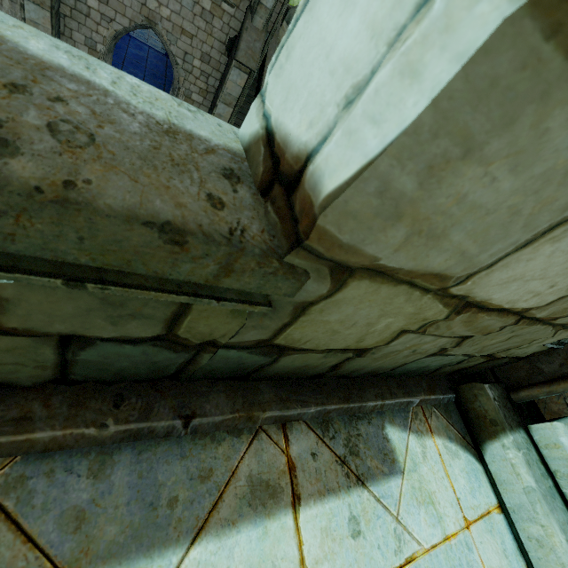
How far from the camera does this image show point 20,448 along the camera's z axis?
2.52ft

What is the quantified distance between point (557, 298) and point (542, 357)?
1.38 m

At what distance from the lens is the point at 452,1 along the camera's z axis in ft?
1.03

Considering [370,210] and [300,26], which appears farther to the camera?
[300,26]

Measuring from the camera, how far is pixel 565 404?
205cm

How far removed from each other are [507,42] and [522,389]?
7.88ft

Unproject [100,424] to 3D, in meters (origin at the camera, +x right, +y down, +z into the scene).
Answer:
(-0.56, 0.43, 0.86)

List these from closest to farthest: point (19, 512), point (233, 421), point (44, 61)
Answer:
point (44, 61) < point (19, 512) < point (233, 421)

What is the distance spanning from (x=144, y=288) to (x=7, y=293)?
7.6 inches

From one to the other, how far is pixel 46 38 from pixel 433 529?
2.28m

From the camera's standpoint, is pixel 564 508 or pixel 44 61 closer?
pixel 44 61

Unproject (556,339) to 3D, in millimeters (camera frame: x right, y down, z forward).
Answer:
(1498, 306, 1564)

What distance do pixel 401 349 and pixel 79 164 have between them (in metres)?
1.18

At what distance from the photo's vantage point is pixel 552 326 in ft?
4.29

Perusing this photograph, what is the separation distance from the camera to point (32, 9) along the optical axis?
941cm

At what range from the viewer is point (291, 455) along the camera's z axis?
118 centimetres

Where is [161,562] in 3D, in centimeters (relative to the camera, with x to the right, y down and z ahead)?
(-35, 80, 81)

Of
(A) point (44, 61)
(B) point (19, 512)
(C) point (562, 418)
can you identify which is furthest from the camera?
(C) point (562, 418)

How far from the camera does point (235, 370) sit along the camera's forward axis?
1.02 meters

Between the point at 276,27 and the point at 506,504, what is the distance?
1551 centimetres

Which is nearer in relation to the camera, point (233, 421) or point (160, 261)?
point (160, 261)

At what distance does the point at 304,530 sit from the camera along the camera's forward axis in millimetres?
1061

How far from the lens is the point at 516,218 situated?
0.51 meters
